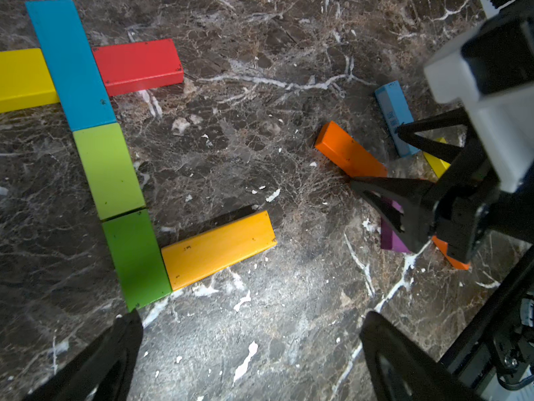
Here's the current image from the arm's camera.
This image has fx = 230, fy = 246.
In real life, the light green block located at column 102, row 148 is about 0.060 meters long.
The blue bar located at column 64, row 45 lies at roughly 0.157 meters from the camera.
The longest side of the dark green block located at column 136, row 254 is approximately 0.059 meters.
